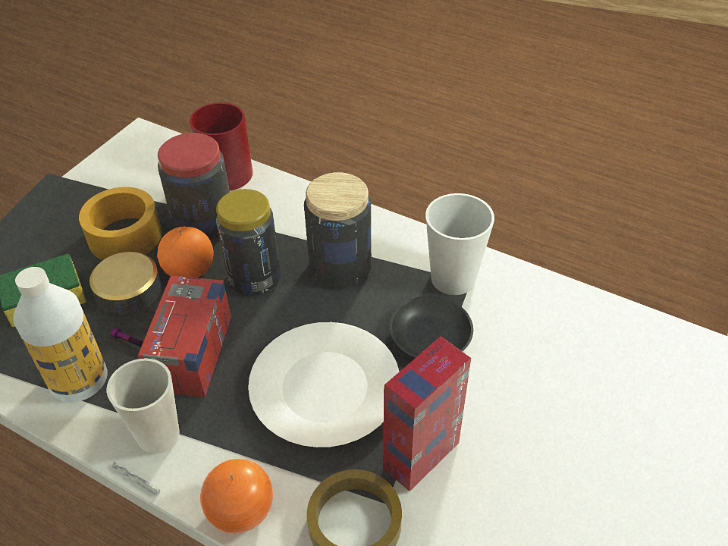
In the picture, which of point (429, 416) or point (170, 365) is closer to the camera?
point (429, 416)

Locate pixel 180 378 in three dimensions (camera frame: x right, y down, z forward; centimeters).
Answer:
(-20.7, 12.0, 88.6)

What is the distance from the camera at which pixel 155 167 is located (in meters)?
1.20

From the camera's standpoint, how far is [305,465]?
0.85m

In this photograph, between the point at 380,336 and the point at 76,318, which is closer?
the point at 76,318

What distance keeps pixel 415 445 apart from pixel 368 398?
0.14 metres

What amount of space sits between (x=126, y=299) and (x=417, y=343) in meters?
0.37

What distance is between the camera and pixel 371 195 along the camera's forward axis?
7.866 feet

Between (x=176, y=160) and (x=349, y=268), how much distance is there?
0.867 ft

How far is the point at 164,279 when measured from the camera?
1038 mm

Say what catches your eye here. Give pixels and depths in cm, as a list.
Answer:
- jar (192,180): 100.7 cm
- plate (321,384): 91.4 cm

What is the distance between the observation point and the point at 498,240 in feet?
7.40

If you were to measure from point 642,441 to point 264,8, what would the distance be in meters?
2.75

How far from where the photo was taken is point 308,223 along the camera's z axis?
0.96 meters

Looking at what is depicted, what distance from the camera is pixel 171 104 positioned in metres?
2.74

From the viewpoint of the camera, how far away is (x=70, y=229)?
1107 mm

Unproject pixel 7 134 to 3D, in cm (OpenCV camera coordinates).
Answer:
(-120.1, -46.6, 263.2)

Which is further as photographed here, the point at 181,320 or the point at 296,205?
the point at 296,205
